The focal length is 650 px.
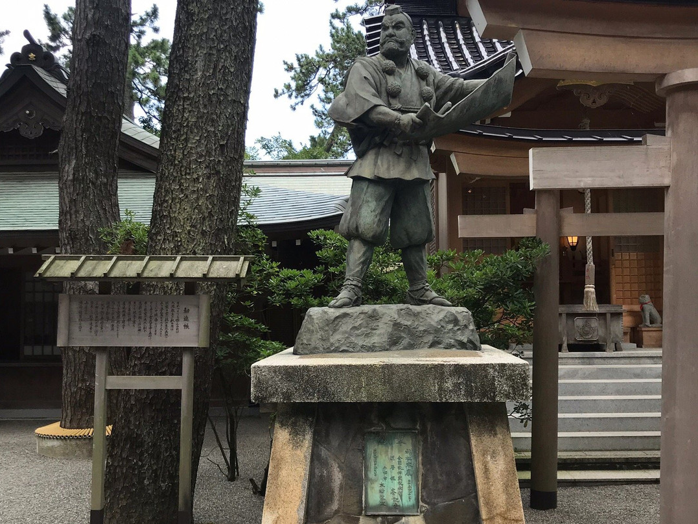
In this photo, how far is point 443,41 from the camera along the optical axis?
34.3ft

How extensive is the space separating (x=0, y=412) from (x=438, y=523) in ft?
30.1

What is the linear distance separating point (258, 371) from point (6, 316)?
341 inches

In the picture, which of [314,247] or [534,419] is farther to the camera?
[314,247]

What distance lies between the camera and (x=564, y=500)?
5673 mm

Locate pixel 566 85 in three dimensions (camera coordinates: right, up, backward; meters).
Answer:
(2.63, 2.14, -7.86)

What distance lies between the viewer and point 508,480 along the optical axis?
3.24 meters

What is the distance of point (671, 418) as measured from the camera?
12.5 feet

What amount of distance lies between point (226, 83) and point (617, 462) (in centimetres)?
518

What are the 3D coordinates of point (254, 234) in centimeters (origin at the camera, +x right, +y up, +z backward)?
(-87, 25, -599)

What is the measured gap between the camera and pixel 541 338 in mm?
5438

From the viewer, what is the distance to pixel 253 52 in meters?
5.08

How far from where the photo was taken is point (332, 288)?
581cm

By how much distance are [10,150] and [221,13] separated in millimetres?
7795

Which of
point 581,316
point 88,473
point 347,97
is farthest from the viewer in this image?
point 581,316

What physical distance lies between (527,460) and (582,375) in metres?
2.12

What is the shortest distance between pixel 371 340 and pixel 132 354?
1841 mm

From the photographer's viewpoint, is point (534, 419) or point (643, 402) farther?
point (643, 402)

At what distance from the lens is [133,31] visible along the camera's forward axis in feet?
59.3

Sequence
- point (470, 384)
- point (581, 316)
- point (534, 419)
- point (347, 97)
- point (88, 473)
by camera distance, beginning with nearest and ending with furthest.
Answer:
point (470, 384), point (347, 97), point (534, 419), point (88, 473), point (581, 316)

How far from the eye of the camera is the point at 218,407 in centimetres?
1045

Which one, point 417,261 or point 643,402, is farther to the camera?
point 643,402

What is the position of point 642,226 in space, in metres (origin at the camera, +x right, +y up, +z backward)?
(2.36, 0.28, -5.21)
